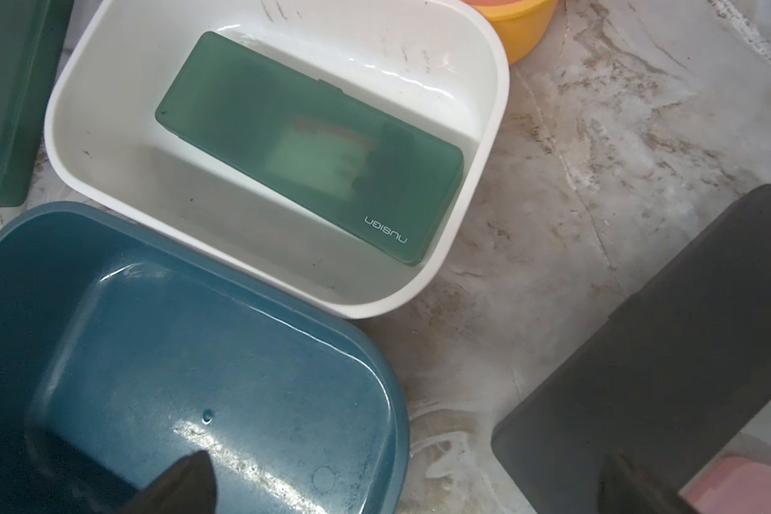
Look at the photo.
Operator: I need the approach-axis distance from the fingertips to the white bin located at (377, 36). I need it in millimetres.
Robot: 222mm.
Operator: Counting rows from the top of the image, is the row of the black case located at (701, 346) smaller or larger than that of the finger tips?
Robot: Smaller.
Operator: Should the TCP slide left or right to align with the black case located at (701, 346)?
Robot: Right.
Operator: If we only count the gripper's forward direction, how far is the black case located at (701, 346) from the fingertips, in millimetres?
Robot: 99mm.
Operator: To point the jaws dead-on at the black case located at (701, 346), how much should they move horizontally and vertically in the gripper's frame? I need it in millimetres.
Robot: Right: 144mm, then down: 47mm.
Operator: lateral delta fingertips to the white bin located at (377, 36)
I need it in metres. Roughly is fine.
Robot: Left: 0.02m.
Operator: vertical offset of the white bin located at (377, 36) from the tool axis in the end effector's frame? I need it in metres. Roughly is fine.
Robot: Up: 0.08m.
